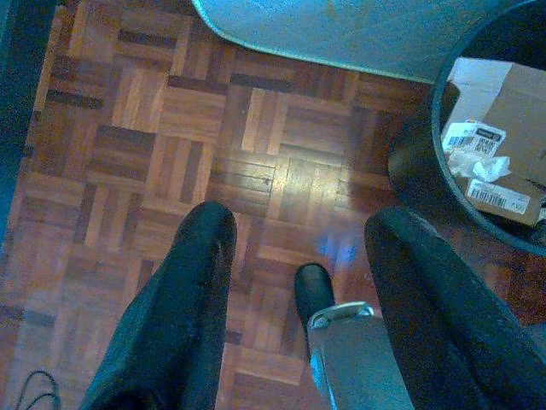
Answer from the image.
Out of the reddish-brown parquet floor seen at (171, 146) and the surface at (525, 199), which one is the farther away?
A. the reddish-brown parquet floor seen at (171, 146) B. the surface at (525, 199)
A
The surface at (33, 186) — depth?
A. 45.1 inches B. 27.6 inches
B
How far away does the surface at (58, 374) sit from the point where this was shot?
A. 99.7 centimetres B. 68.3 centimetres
B
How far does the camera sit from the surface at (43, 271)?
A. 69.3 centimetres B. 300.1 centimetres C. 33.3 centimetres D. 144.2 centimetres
A
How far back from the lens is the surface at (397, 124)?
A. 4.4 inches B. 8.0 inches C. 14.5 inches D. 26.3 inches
D
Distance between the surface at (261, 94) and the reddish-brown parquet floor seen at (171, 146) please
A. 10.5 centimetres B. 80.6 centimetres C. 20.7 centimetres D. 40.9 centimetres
C
